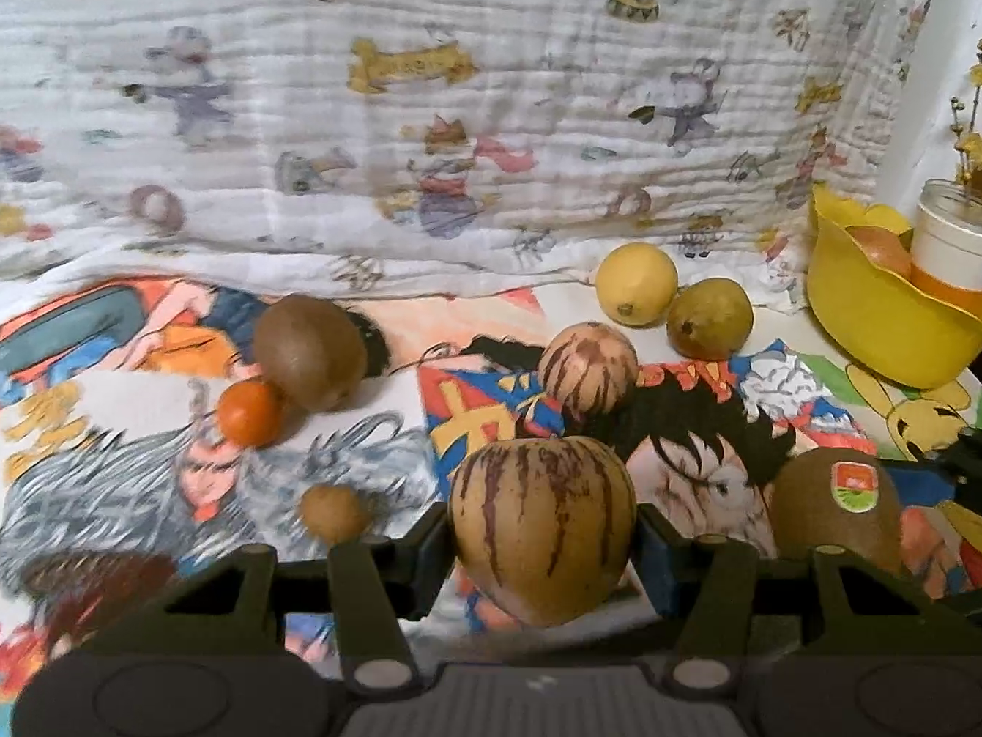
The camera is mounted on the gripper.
Query: Does the striped melon at pixel (543, 512) measure less than 9 cm from side to side? Yes or no?
Result: yes
Query: Checking: how far is the small brown fruit at pixel (332, 512) from my camera right now?
Result: 20.1 cm
Query: Looking at this photo, what's the depth of the striped melon at pixel (543, 512)?
Result: 12.5 cm
Query: what depth is the large kiwi at pixel (307, 347) at
Result: 24.0 cm
